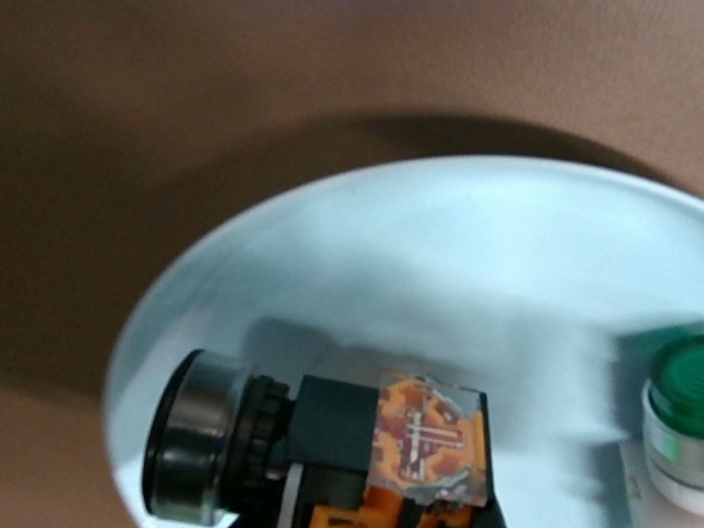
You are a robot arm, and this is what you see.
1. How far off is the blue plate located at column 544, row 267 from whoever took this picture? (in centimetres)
13.3 centimetres
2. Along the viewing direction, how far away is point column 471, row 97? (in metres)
0.119 metres
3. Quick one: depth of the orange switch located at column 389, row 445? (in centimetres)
12.8 centimetres
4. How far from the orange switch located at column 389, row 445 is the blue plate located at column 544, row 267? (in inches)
2.0 inches
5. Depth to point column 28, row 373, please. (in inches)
7.1 inches
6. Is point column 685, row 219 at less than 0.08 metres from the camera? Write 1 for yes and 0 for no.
0
